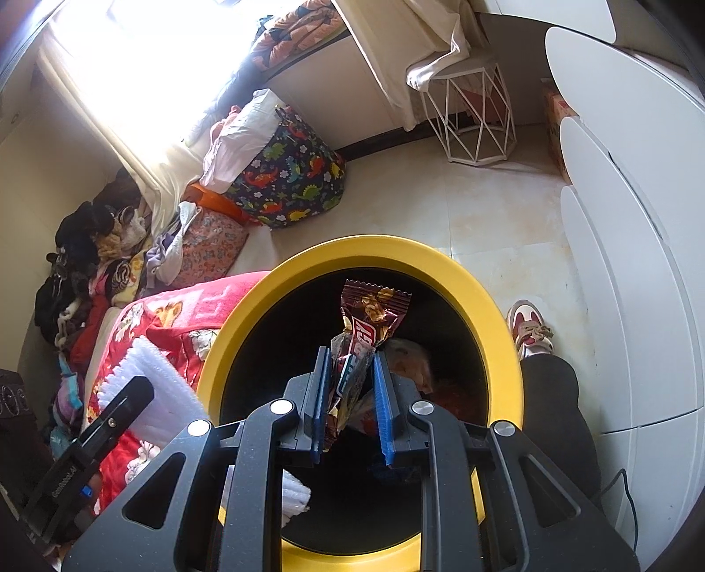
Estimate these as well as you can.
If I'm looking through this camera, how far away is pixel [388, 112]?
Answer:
1079 millimetres
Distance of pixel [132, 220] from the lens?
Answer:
1289 millimetres
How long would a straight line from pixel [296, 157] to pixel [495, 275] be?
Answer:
869 millimetres
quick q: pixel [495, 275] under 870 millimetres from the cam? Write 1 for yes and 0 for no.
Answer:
1
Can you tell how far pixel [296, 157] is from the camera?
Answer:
1005 millimetres
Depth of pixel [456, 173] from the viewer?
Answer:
949 millimetres
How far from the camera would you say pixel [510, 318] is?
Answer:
539 millimetres
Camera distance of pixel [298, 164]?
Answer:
1024 millimetres
